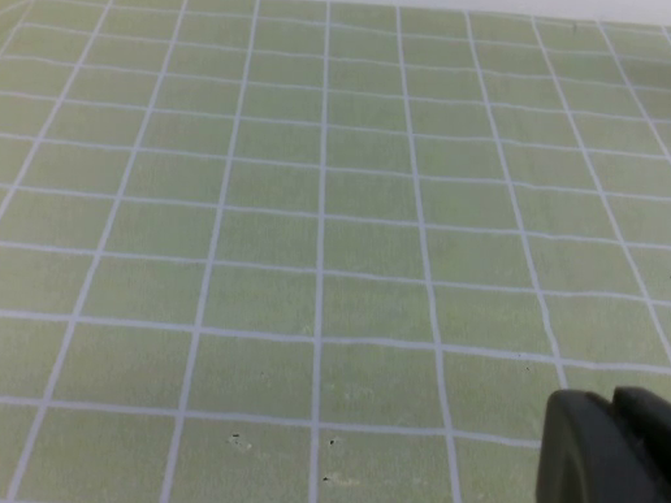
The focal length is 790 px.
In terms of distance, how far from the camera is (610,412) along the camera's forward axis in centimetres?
10.3

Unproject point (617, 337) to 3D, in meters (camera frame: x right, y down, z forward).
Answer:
(0.121, 0.037, 0.349)

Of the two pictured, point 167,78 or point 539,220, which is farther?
point 167,78

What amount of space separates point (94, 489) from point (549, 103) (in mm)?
363

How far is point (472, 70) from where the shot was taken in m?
0.520

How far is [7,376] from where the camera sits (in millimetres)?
291

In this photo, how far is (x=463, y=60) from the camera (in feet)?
1.738

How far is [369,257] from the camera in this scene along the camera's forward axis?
0.367m

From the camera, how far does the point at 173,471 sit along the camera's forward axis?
0.885 feet

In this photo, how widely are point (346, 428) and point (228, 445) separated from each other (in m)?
0.044

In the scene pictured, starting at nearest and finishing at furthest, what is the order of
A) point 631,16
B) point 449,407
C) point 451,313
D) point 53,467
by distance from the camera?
point 53,467, point 449,407, point 451,313, point 631,16

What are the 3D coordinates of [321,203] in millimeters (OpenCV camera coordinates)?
(-7, -24, 394)

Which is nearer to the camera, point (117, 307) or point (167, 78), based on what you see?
point (117, 307)

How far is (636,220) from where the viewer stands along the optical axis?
0.417m

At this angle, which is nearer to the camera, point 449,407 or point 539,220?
point 449,407

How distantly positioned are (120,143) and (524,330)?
0.225 meters

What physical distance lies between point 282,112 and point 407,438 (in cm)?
22.6

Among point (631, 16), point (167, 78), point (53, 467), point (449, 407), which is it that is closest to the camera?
point (53, 467)

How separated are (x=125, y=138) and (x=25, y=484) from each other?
20.8cm

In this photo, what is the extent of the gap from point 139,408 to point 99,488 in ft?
0.111

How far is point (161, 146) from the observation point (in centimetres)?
41.4

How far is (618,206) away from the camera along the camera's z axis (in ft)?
1.394

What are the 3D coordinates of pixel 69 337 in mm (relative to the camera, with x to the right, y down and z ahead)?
(-105, 34, 309)
